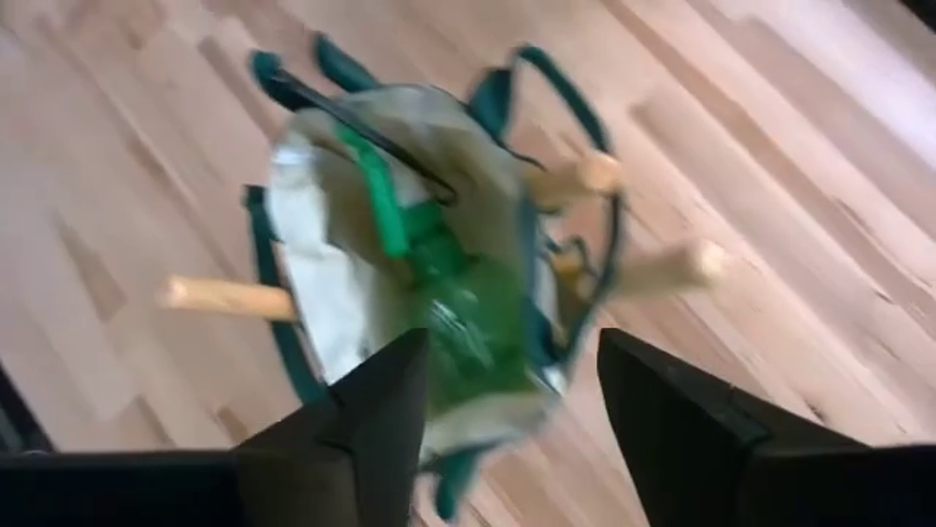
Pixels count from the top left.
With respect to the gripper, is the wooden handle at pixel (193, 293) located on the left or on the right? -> Left.
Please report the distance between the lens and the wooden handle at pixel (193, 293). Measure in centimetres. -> 20 cm.
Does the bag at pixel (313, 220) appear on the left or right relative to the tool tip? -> Left.
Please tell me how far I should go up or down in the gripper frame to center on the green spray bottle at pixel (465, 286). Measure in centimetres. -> Down 6 cm.
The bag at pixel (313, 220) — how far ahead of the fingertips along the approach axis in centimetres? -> 15 cm.
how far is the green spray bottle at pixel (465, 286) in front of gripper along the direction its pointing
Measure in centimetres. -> 16 cm.
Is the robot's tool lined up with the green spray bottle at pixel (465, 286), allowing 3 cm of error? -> Nope.
